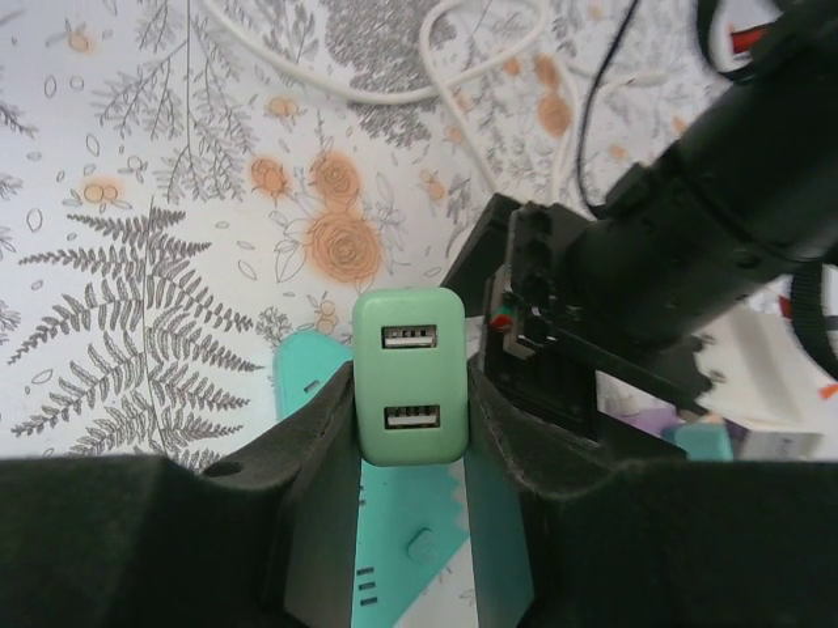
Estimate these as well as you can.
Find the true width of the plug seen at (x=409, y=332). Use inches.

~1.0 inches

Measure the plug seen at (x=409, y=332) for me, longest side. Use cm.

~3.9 centimetres

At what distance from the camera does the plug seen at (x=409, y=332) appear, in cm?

~11.7 centimetres

